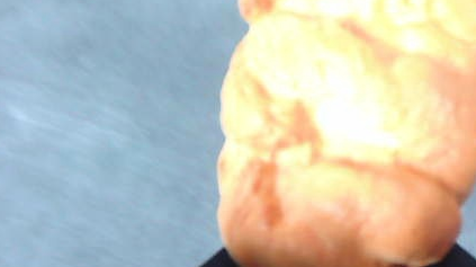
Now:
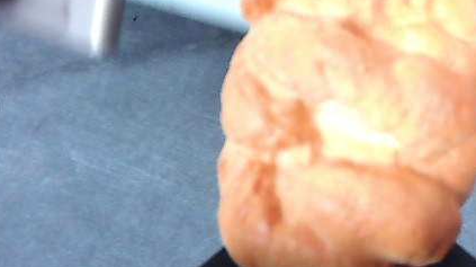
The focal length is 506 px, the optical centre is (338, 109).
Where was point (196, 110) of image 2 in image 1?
[147, 53]
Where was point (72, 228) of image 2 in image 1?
[18, 194]
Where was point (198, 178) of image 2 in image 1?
[155, 130]
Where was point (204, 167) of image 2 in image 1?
[161, 117]
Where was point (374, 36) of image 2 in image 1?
moved
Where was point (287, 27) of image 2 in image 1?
moved
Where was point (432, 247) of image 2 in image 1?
on the gripper
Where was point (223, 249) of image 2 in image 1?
on the gripper
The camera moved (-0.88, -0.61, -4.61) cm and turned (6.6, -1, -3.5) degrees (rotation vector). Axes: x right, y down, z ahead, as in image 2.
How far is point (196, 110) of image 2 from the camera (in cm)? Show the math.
Match in image 1: (147, 53)
Lens distortion: small
Without the rotation = (147, 53) rotated by (-6.6, 1, 3.5) degrees = (160, 101)
Disparity in x = 160 − 196 = -36 px
Pixels from centre = 160 − 338 = -178 px
Depth = (focal length × move right − pixels from centre × move ahead) / disparity = (506 × (-0.88) − (-178) × (-4.61)) / (-36) = (-445.28 − 820.58) / (-36) = -1265.86 / (-36) = 35.2 cm
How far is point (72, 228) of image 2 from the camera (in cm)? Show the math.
Match in image 1: (18, 194)
Lens distortion: small
Without the rotation = (18, 194) rotated by (-6.6, 1, 3.5) degrees = (16, 234)
Disparity in x = 16 − 72 = -56 px
Pixels from centre = 16 − 338 = -322 px
Depth = (focal length × move right − pixels from centre × move ahead) / disparity = (506 × (-0.88) − (-322) × (-4.61)) / (-56) = (-445.28 − 1484.42) / (-56) = -1929.7 / (-56) = 34.5 cm
